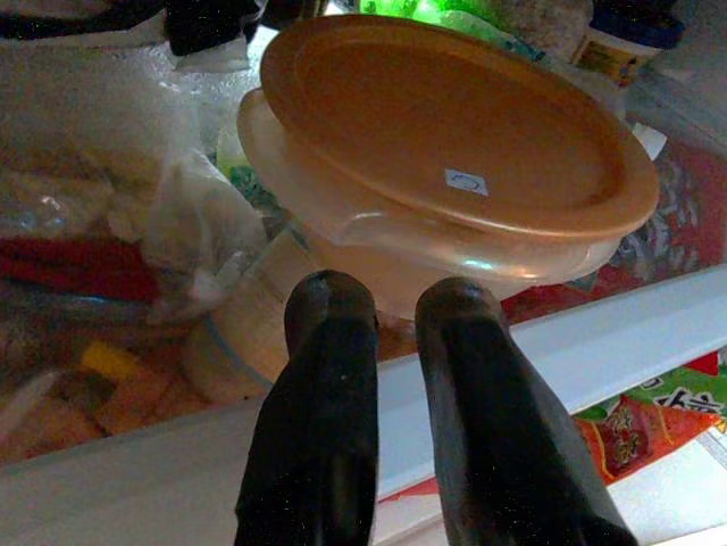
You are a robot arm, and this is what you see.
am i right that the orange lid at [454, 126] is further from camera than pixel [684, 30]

no

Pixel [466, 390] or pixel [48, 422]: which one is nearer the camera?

pixel [466, 390]

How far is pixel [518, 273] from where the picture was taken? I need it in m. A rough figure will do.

about 0.14 m

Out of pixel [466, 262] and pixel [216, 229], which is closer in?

pixel [466, 262]

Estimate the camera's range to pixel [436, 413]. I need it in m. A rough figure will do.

about 0.08 m

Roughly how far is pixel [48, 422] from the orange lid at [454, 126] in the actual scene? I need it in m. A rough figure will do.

about 0.27 m

